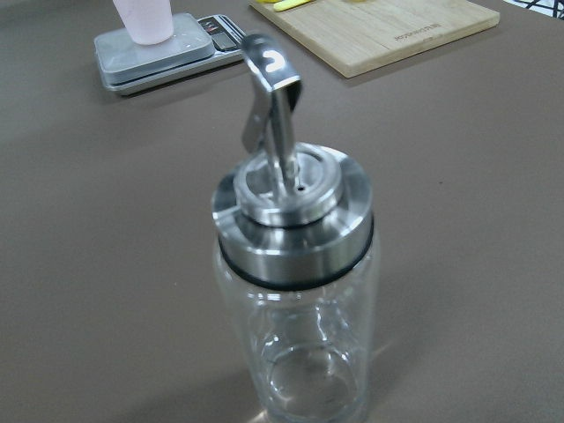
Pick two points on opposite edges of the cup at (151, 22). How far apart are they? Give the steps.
Physical size ≈ 6.0 cm
Edge pixels: (123, 22), (172, 22)
Size in the image = 172 − 123 = 49 px
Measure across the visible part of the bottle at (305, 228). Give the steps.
Physical size ≈ 5.0 cm
Edge pixels: (218, 231), (373, 226)
Size in the image = √((373 − 218)² + (231 − 226)²) = 155 px
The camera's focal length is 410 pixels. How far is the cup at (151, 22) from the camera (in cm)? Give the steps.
Distance from the camera = focal length × physical size ÷ size in the image = 410 × 6.0 ÷ 49 = 50.2 cm
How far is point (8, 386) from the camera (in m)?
0.269
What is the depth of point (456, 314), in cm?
27.0
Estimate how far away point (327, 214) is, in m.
0.119
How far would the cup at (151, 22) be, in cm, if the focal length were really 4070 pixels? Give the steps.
Distance from the camera = focal length × physical size ÷ size in the image = 4070 × 6.0 ÷ 49 = 498.4 cm
